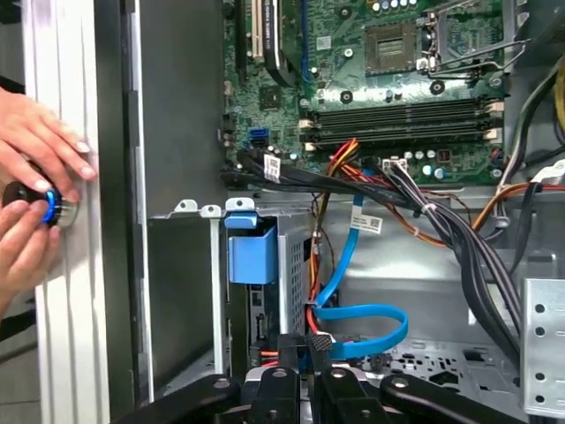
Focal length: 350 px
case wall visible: Y
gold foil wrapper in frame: N
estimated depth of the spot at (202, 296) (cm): 31
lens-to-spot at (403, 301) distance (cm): 32
